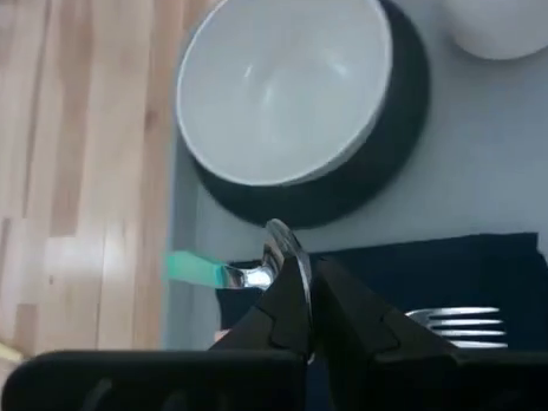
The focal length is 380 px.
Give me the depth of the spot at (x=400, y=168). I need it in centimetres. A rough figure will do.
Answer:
27
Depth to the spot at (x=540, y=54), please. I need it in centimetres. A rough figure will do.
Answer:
26
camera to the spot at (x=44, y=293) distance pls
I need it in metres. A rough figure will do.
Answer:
0.42
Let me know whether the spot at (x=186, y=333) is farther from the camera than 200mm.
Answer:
yep
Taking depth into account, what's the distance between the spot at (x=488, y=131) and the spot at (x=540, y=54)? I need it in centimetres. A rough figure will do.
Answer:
6
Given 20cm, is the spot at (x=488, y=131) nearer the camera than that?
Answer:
nope
